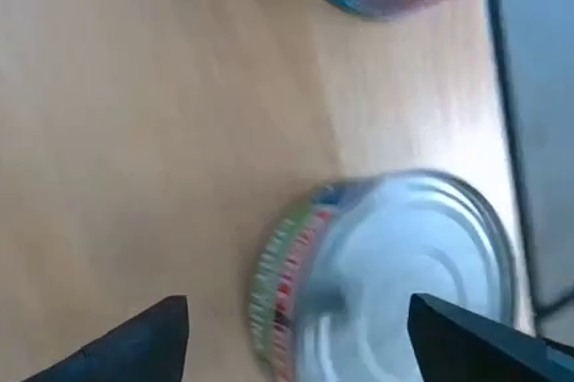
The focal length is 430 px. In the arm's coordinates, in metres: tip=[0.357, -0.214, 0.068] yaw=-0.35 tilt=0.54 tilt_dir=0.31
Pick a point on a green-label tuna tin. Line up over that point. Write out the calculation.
Green-label tuna tin: at (389, 237)
Spot straight below the gripper: (290, 308)
Offset right in the image ≈ 0.031 m
Offset up in the image ≈ 0.019 m
Image right, in the arm's axes = (cos(yaw), sin(yaw)) = (cos(-0.35), sin(-0.35)) = (0.939, -0.343)
Image up, in the arm's axes = (-sin(yaw), cos(yaw)) = (0.343, 0.939)
Move = offset right × image right + offset up × image up = 0.031 × (0.939, -0.343) + 0.019 × (0.343, 0.939) = (0.036, 0.007) m
New position = tip + move = (0.357, -0.214) + (0.036, 0.007) = (0.393, -0.207) m
Length of the move = √(0.036² + 0.007²) = 0.037 m
Already lined up (within 0.02 m)? 0.037 ≥ 0.02, so no
